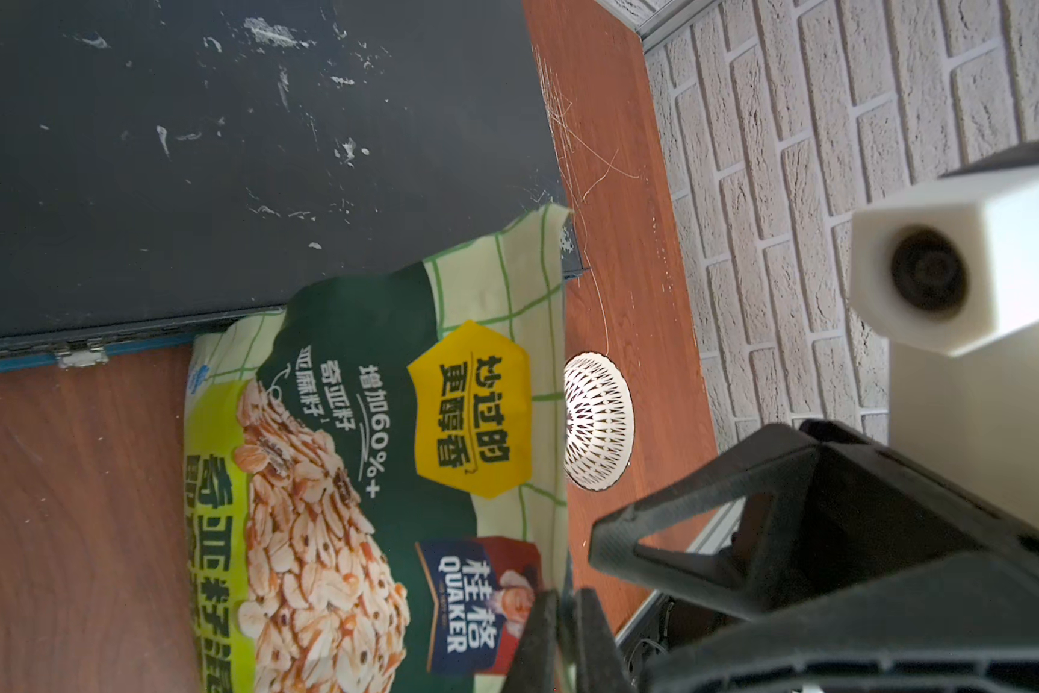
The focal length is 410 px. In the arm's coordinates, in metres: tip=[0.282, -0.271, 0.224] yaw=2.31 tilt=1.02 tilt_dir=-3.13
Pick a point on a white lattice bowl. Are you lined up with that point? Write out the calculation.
White lattice bowl: at (599, 410)
Where the gripper would land if lowered vertically: (507, 584)
Offset right in the picture ≈ 0.235 m
Offset up in the picture ≈ 0.082 m
Picture right, in the arm's axes = (cos(yaw), sin(yaw)) = (cos(2.31), sin(2.31)) = (-0.674, 0.739)
Picture up, in the arm's axes = (-sin(yaw), cos(yaw)) = (-0.739, -0.674)
Move = offset right × picture right + offset up × picture up = 0.235 × (-0.674, 0.739) + 0.082 × (-0.739, -0.674) = (-0.219, 0.118) m
New position = tip + move = (0.282, -0.271) + (-0.219, 0.118) = (0.063, -0.153) m
Length of the move = √((-0.219)² + 0.118²) = 0.249 m
Lined up (within 0.02 m)? 0.249 ≥ 0.02, so no
